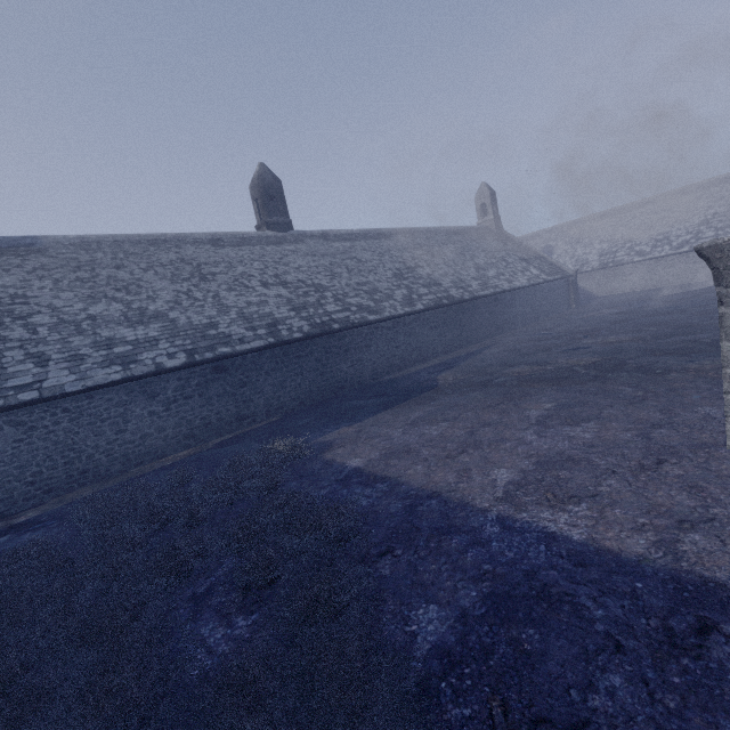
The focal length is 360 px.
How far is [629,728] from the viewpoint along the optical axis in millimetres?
2670

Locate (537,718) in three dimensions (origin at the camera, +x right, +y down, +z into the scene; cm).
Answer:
(135, 275, 285)

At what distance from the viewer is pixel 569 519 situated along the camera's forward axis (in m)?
5.04

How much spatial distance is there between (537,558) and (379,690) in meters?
2.47

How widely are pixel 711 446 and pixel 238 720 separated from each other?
7649mm

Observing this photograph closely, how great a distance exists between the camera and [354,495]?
6.95 meters

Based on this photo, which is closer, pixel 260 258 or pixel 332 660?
pixel 332 660

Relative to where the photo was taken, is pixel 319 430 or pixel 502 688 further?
pixel 319 430

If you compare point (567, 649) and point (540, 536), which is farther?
point (540, 536)

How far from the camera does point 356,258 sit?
22531 millimetres

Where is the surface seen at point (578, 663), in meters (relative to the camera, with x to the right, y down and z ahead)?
(1.86, 2.60, 3.18)

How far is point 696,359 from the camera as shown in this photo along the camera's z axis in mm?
10797

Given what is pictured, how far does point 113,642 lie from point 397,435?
6.84m

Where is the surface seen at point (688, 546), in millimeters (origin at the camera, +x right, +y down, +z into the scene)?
(3689, 2076, 4164)

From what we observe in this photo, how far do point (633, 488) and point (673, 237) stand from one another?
40215 mm

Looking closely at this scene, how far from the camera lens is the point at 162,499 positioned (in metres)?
8.07

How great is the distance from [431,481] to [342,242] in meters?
20.0

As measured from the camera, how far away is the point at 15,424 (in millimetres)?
9898

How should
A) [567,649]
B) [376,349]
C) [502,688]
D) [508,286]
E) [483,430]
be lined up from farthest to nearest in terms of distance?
[508,286] > [376,349] > [483,430] > [567,649] > [502,688]

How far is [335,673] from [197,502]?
5.14 m

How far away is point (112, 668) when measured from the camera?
348 cm

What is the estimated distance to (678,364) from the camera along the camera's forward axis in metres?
10.7

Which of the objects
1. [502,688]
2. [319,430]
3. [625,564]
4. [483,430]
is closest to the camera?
[502,688]
